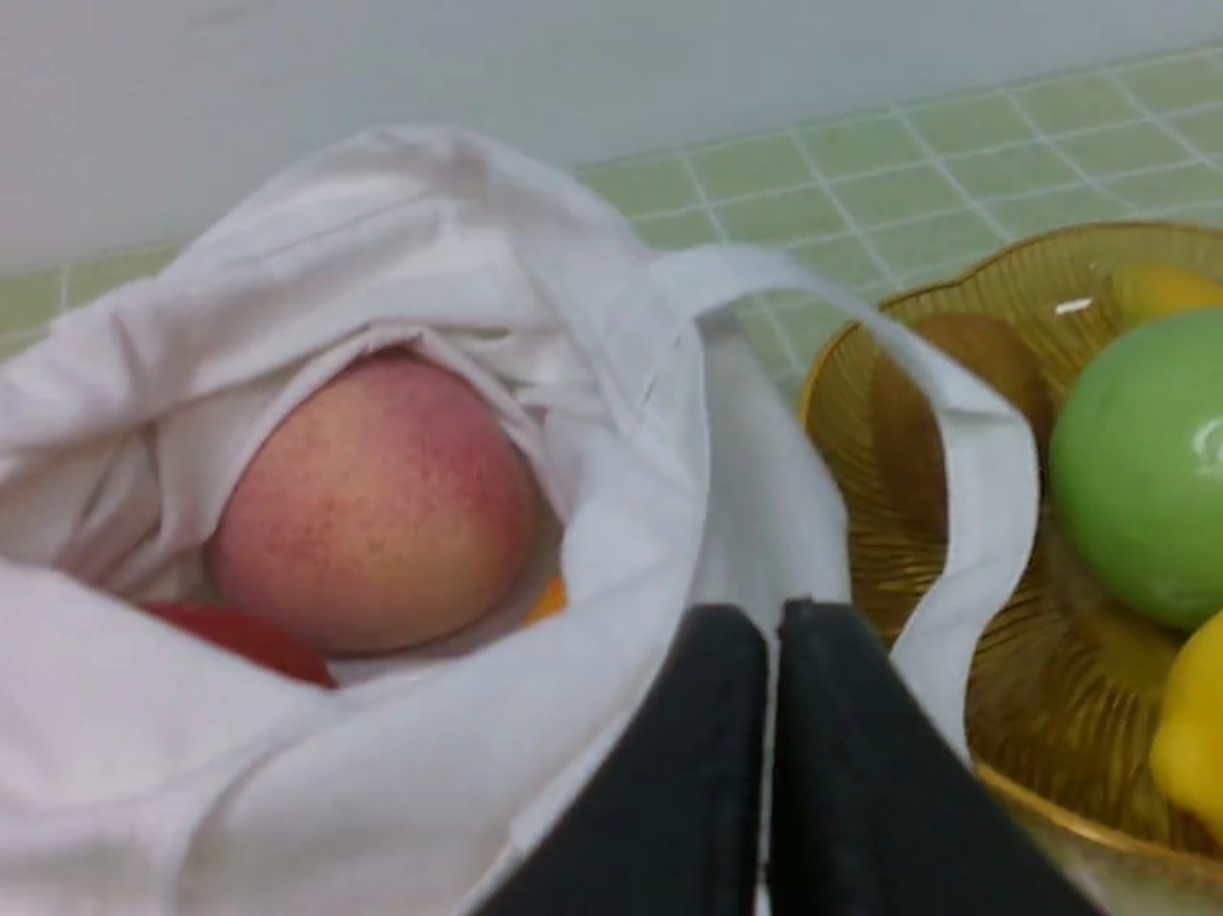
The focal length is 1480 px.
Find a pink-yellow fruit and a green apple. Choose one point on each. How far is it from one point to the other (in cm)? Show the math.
Pink-yellow fruit: pixel (376, 502), depth ≈ 34.1 cm
Green apple: pixel (1222, 462), depth ≈ 32.8 cm
Offset in the image plane ≈ 19.1 cm
Depth offset = 34.1 − 32.8 = 1.3 cm
Straight-line distance = √(offset in the image plane² + depth offset²) = √(19.1² + 1.3²) = 19.1 cm
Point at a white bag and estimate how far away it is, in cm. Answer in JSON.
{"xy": [10, 738], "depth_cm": 23.2}
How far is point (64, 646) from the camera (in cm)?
23.3
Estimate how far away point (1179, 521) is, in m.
0.332
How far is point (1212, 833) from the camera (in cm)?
29.7
